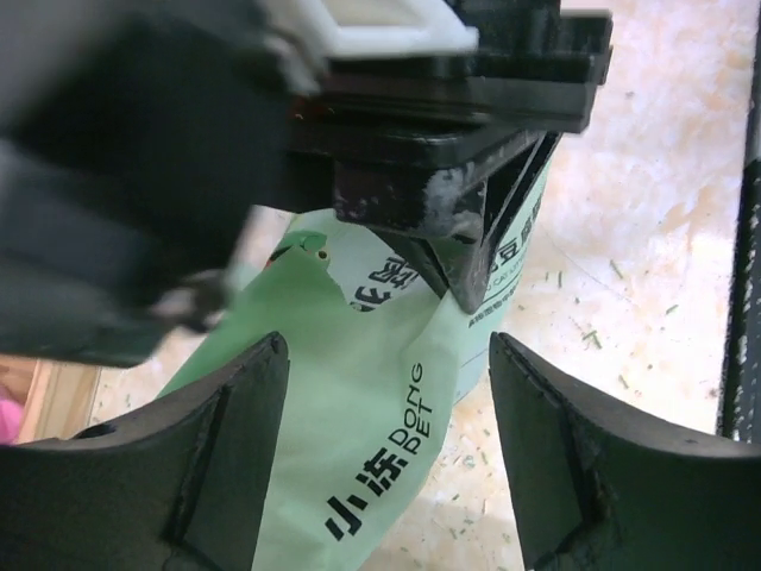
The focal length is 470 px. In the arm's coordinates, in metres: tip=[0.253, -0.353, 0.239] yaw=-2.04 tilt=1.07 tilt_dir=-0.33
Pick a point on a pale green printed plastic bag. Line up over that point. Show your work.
Pale green printed plastic bag: pixel (373, 375)
Going straight down, the gripper lands at: (389, 345)
Offset right in the image ≈ -0.012 m
Offset up in the image ≈ -0.009 m
Image right, in the arm's axes = (cos(yaw), sin(yaw)) = (cos(-2.04), sin(-2.04)) = (-0.452, -0.892)
Image up, in the arm's axes = (-sin(yaw), cos(yaw)) = (0.892, -0.452)
Move = offset right · image right + offset up · image up = -0.012 · (-0.452, -0.892) + (-0.009) · (0.892, -0.452) = (-0.003, 0.015) m
Target = tip + move = (0.253, -0.353) + (-0.003, 0.015) = (0.250, -0.338) m
Distance to move = √((-0.003)² + 0.015²) = 0.015 m
Lined up already (within 0.02 m)? 0.015 < 0.02, so yes
